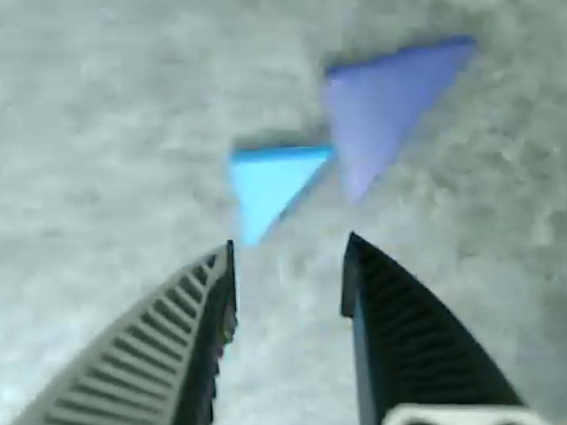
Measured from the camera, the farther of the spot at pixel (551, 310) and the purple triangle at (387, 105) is the spot at pixel (551, 310).
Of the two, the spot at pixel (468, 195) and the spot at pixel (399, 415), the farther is the spot at pixel (468, 195).
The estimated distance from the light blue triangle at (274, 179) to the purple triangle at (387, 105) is 4cm.
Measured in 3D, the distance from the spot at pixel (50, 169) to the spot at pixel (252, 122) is 7cm.
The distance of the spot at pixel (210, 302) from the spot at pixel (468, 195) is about 12cm.
